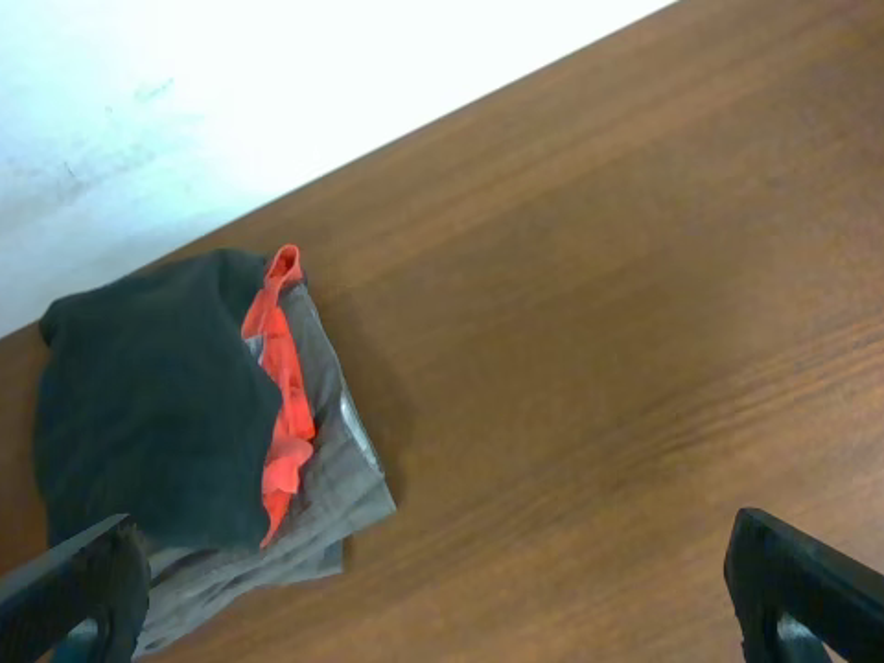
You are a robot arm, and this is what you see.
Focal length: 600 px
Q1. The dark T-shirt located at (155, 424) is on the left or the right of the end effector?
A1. left

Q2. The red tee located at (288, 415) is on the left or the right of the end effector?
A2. left

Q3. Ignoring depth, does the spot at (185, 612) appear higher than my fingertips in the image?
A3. no

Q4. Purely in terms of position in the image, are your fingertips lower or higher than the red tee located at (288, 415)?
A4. lower

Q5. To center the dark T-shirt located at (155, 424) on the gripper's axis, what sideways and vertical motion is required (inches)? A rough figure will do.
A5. 8 to the left, 7 down

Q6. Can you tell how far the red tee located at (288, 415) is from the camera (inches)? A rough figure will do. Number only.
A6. 18

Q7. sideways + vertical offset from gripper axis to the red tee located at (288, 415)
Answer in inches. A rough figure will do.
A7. 5 to the left, 8 down

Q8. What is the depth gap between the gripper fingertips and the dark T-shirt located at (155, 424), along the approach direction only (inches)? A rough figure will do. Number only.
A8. 11

